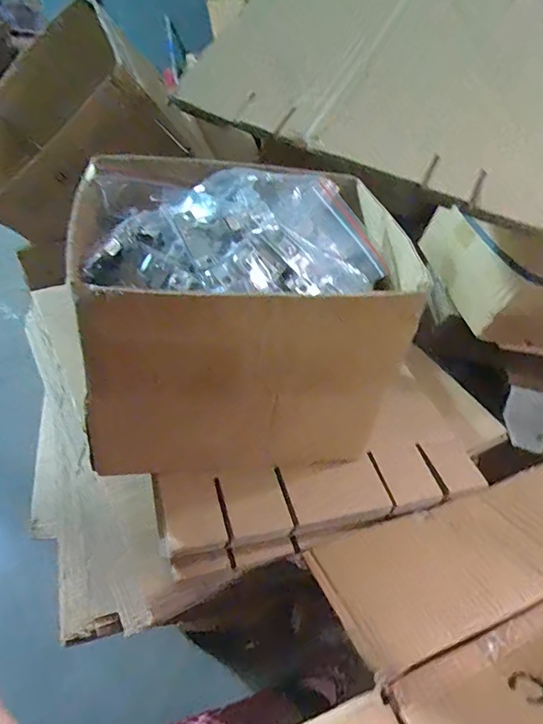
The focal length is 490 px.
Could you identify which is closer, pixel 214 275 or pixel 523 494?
pixel 214 275

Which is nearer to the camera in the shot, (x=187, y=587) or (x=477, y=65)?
(x=187, y=587)

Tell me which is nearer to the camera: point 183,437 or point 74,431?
point 183,437

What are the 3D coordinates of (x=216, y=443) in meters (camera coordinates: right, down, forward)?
(-0.059, 0.087, 0.524)

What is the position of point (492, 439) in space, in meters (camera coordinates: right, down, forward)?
(0.336, 0.118, 0.740)

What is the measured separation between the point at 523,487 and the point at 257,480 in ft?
1.065

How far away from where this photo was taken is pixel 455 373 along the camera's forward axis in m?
0.896

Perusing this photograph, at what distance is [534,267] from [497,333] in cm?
13.7

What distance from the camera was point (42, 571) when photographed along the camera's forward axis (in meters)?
1.194

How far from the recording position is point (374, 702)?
1.259 feet

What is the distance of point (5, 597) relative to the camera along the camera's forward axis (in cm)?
118.6

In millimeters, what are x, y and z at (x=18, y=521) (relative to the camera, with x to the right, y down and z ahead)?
(-650, 409, 1252)

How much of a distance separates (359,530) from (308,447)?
110 millimetres

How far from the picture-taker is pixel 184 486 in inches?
21.53

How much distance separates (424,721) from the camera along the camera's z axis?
383mm

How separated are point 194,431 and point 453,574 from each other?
309 mm

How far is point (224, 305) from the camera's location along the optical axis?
1.268 ft

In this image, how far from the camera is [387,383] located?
0.503 m

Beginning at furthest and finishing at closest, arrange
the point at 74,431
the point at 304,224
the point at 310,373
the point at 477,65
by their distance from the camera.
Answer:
the point at 477,65 > the point at 74,431 > the point at 304,224 > the point at 310,373

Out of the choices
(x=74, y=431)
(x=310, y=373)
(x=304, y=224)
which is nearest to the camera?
(x=310, y=373)

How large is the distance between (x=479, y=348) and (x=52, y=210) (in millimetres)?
792

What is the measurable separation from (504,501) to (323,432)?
0.236m

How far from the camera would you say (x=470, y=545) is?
1.752 ft
